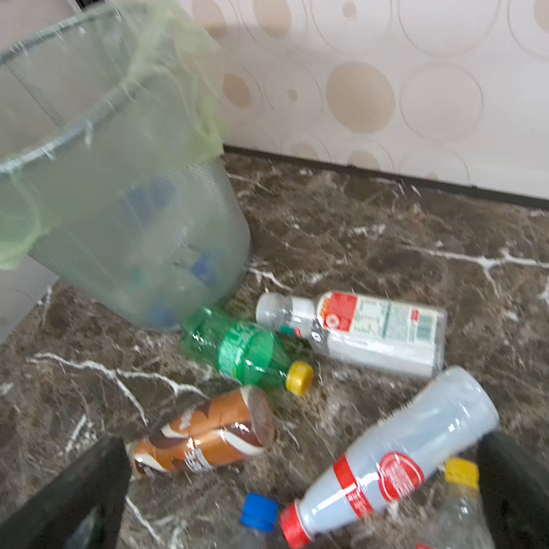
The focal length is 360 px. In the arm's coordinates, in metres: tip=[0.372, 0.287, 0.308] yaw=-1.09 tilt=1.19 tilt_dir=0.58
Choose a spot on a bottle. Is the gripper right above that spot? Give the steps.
Bottle: pixel (445, 420)
Where the gripper would land: (383, 544)
Gap right in the image ~ 0.065 m
Gap up in the image ~ 0.074 m
Image right, in the arm's axes = (cos(yaw), sin(yaw)) = (cos(-1.09), sin(-1.09)) = (0.462, -0.887)
Image up, in the arm's axes = (-sin(yaw), cos(yaw)) = (0.887, 0.462)
Move = gap right * image right + gap up * image up = 0.065 * (0.462, -0.887) + 0.074 * (0.887, 0.462) = (0.096, -0.023) m
New position = tip + move = (0.372, 0.287) + (0.096, -0.023) = (0.468, 0.264) m
Length of the move = sqrt(0.096**2 + (-0.023)**2) = 0.099 m
Lined up (within 0.02 m)? 0.099 >= 0.02, so no
